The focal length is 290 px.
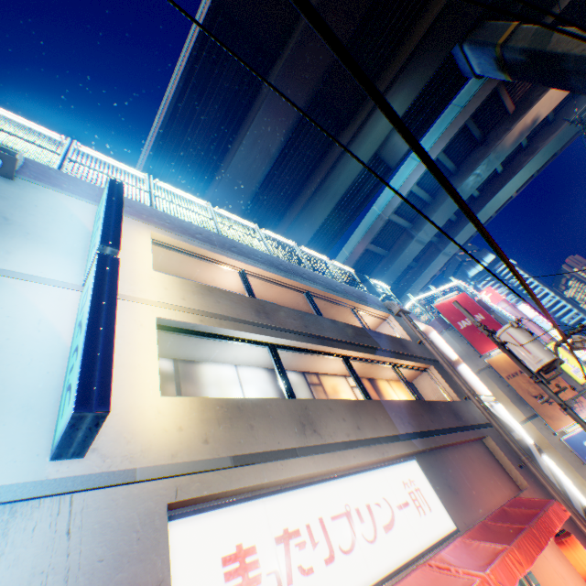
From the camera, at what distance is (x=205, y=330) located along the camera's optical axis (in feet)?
19.8

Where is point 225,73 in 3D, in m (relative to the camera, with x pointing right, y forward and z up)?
(-4.01, 17.47, 13.07)

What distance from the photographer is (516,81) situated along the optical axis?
63.5 feet

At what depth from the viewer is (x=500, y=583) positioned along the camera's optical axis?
4.09 meters

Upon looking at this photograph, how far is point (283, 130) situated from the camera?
19203mm

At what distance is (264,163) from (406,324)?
14.1 m

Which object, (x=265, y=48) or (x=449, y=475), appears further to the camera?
(x=265, y=48)

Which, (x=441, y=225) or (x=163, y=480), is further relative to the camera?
(x=441, y=225)

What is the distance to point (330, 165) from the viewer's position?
72.9 ft

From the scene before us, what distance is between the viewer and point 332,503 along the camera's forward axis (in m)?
4.90

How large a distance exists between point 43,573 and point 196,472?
157cm

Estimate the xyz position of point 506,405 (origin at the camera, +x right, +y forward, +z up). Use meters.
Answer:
(11.37, 15.58, -5.96)

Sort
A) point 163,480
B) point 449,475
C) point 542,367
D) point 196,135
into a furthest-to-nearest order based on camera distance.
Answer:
1. point 196,135
2. point 542,367
3. point 449,475
4. point 163,480

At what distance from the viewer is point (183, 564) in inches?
127

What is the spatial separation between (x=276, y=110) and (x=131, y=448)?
65.1 ft

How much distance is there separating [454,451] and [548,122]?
111 ft

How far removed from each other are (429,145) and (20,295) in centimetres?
3013

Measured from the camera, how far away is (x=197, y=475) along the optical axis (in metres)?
3.76

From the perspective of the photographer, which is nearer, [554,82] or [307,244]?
[554,82]

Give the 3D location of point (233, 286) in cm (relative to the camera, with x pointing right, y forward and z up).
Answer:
(-194, 949, 22)

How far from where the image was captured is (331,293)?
11688mm

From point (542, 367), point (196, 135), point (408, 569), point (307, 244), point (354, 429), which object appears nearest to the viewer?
point (408, 569)

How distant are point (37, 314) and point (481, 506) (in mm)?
10326
